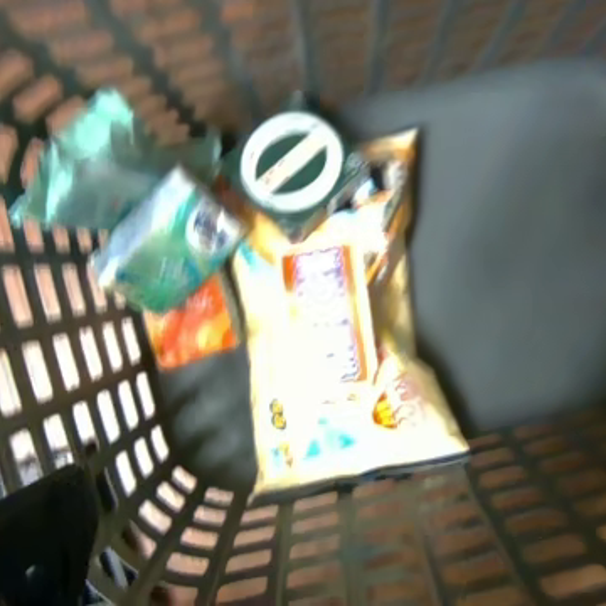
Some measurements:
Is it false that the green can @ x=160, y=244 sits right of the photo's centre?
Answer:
yes
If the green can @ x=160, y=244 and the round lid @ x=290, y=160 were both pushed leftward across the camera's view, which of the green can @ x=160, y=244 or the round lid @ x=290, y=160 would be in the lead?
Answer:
the green can
